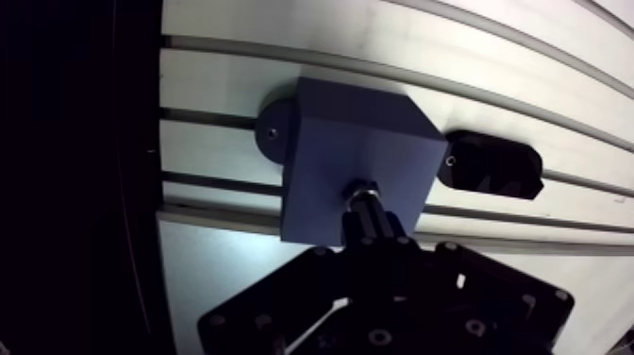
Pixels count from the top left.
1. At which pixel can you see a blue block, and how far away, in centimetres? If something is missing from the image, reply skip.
(349,142), 16.9cm
